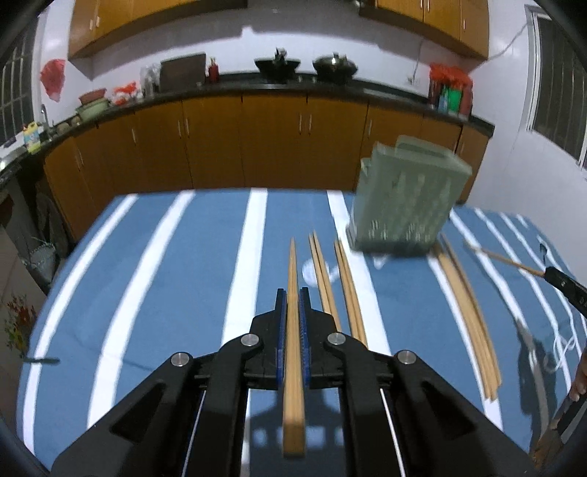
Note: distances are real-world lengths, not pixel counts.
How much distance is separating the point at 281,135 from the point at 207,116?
477 millimetres

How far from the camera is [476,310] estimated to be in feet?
0.706

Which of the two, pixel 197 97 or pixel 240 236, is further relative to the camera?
pixel 197 97

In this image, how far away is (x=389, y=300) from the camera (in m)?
0.236

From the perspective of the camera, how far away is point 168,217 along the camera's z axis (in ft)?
1.047

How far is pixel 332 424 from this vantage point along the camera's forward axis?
136 millimetres

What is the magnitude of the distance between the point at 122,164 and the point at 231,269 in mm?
1683

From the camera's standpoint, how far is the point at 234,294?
0.231m

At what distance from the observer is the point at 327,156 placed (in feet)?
4.574

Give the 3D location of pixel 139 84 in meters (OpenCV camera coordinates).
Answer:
(-1.346, -1.350, 1.300)

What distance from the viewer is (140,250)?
26.5 centimetres

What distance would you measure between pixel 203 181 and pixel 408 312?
1.517 m

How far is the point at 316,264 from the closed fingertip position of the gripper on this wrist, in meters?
0.141

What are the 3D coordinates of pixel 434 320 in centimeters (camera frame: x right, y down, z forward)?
(16.4, 9.6, 21.2)

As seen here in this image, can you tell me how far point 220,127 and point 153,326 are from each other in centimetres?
131.7

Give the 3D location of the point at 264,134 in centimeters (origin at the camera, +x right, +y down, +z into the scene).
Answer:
(-17.0, -62.9, 127.3)

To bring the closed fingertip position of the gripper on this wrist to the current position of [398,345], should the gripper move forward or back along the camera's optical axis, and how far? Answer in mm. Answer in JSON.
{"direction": "forward", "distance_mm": 62}

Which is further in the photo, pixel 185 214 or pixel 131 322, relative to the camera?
pixel 185 214

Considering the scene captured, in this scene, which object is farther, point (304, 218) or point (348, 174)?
point (348, 174)

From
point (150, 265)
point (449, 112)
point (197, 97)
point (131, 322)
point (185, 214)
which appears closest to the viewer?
point (131, 322)

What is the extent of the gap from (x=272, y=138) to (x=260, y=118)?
0.148m

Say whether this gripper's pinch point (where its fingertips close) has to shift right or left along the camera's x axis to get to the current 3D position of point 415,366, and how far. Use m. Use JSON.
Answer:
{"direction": "right", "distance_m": 0.040}

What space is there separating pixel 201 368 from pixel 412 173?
24.1 centimetres

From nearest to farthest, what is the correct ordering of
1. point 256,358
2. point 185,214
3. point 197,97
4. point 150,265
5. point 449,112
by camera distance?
point 256,358 < point 150,265 < point 185,214 < point 197,97 < point 449,112

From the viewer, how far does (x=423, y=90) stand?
148.2 cm

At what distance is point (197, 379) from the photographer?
0.058 m

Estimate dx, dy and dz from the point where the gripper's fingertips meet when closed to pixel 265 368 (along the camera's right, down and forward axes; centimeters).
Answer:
(-0.8, 0.7, -6.7)
